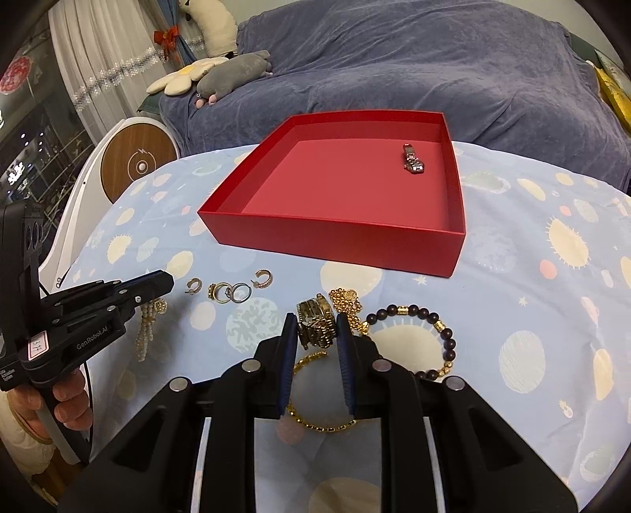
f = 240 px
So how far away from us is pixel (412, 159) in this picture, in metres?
0.27m
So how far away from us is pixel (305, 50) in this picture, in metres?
0.94m
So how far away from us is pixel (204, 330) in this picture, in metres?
0.19m
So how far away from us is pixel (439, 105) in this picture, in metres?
0.57m
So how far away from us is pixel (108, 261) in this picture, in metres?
0.31m
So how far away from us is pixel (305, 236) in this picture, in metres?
0.19m
